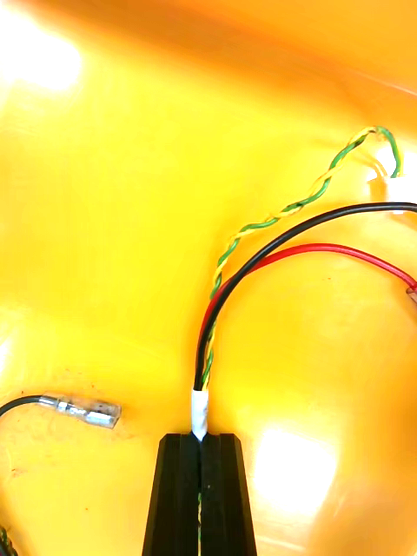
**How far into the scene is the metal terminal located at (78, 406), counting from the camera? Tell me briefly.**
It's about 0.095 metres away.

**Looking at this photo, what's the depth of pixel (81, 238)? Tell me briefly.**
I'd estimate 0.086 metres.

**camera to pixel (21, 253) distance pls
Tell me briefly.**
0.087 metres or so.

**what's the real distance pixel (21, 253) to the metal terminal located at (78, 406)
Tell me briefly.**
~0.044 metres

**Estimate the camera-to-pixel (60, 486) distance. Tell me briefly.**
It's 0.106 metres away.

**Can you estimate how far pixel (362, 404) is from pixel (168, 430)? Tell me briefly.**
It's about 0.056 metres.

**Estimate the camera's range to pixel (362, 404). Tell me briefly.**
Roughly 0.098 metres from the viewpoint.

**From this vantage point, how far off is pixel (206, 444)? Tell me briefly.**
It's 0.095 metres away.

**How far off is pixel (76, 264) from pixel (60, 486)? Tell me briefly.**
Roughly 0.072 metres.

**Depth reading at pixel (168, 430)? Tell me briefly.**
Looks like 0.100 metres.

